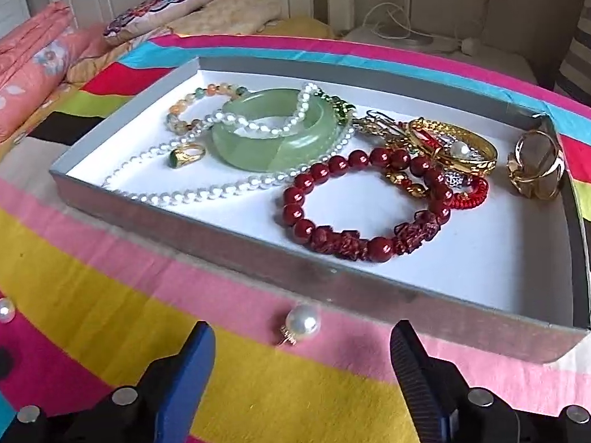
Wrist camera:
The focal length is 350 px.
**Planning a pinch grasp on the pearl pendant at column 301, row 324: how wide is it? Roughly is fine. Reply in plain English.**
About 13 mm.

**How far away does the pearl pendant at column 301, row 324 sit from the point where this was shot? Roughly is fine. Reply in plain English.**
Depth: 129 mm.

**For the log: distance between the tray at column 503, row 278 and the pearl pendant at column 301, row 324? Roughly is fine. Reply in plain English.**
Just about 96 mm.

